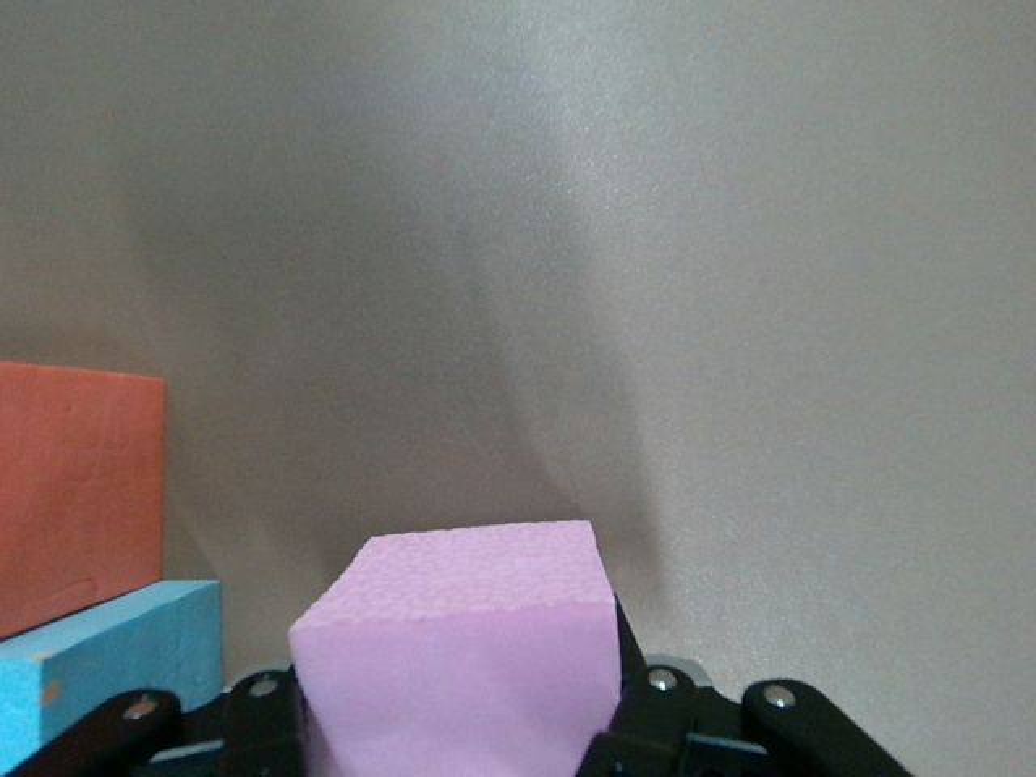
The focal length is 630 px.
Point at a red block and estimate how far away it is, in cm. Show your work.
Position in the image: (81, 429)
Endpoints: (82, 369), (82, 607)
Apparent span = 607 - 369 = 238 px
Real span ≈ 5.8 cm
Depth = focal length × real span / apparent span = 630 × 5.8 / 238 = 15.4 cm
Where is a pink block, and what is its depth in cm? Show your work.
Position in the image: (458, 654)
Endpoints: (297, 667), (617, 645)
Apparent span = √((617 - 297)² + (667 - 645)²) = 321 px
Real span ≈ 5.7 cm
Depth = focal length × real span / apparent span = 630 × 5.7 / 321 = 11.2 cm
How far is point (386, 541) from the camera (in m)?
0.160
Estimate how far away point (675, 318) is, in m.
0.176
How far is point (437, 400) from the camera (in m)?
0.179
